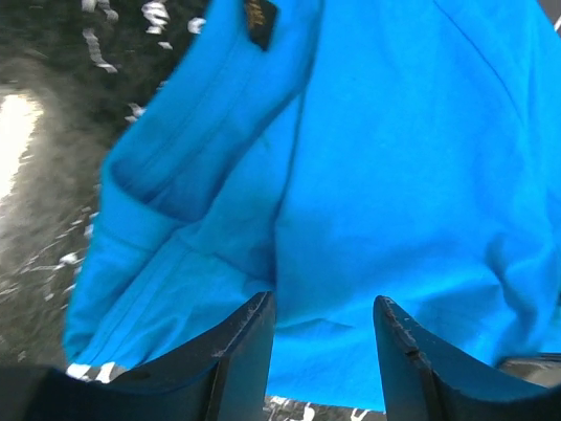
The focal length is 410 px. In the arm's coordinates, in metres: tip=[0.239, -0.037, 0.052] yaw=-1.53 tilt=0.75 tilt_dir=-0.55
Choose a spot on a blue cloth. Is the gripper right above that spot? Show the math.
Blue cloth: pixel (419, 152)
Where the gripper would land: (293, 284)
Offset right in the picture ≈ 0.066 m
Offset up in the picture ≈ 0.054 m
Picture right, in the arm's axes = (cos(yaw), sin(yaw)) = (cos(-1.53), sin(-1.53)) = (0.041, -0.999)
Picture up, in the arm's axes = (-sin(yaw), cos(yaw)) = (0.999, 0.041)
Move = offset right · picture right + offset up · picture up = 0.066 · (0.041, -0.999) + 0.054 · (0.999, 0.041) = (0.057, -0.064) m
Goal = tip + move = (0.239, -0.037) + (0.057, -0.064) = (0.296, -0.101) m
Length of the move = √(0.057² + (-0.064)²) = 0.086 m
Lined up (within 0.02 m)? 0.086 ≥ 0.02, so no
